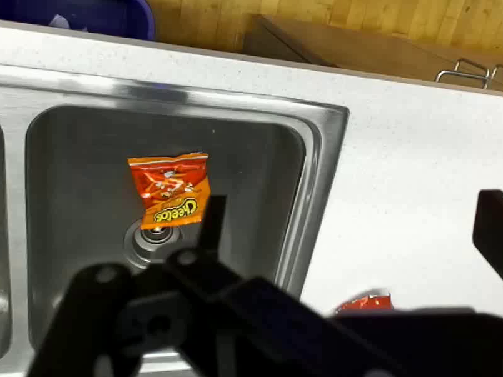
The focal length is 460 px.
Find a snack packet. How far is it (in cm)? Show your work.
Position in the image: (171, 183)
Edges: (139, 193), (209, 187)
Apparent size = sqrt((209 - 139)^2 + (193 - 187)^2) = 70 px
True size: about 11.3 cm
Distance = focal length * true size / apparent size = 460 * 11.3 / 70 = 74.3 cm
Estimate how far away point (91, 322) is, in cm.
9.2
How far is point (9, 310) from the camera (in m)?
0.644
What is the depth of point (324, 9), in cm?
142.3
